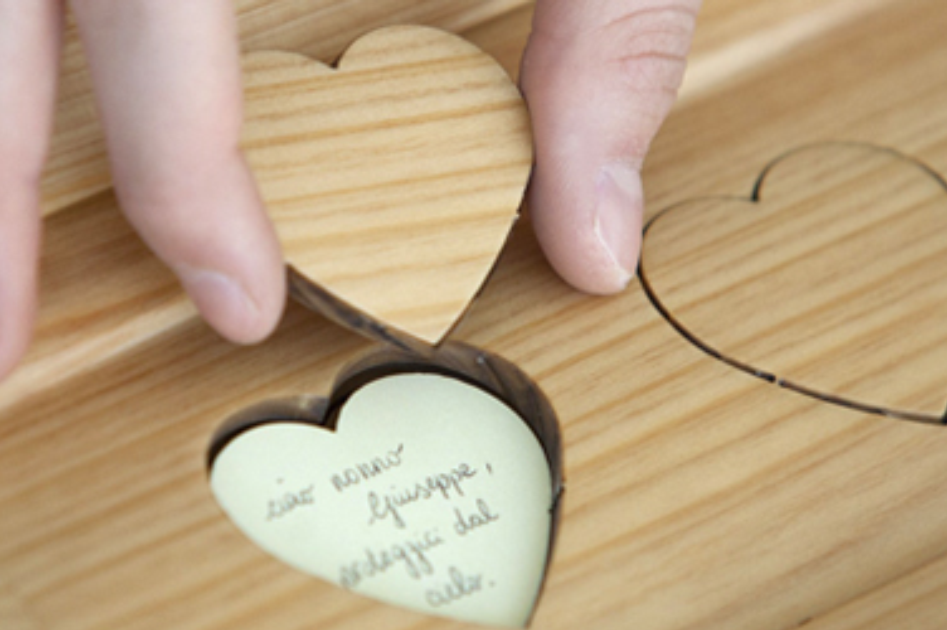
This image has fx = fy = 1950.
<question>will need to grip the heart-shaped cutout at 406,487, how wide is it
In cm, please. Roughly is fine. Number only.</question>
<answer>5</answer>
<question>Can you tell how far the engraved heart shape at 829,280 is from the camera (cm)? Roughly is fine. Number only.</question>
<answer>28</answer>
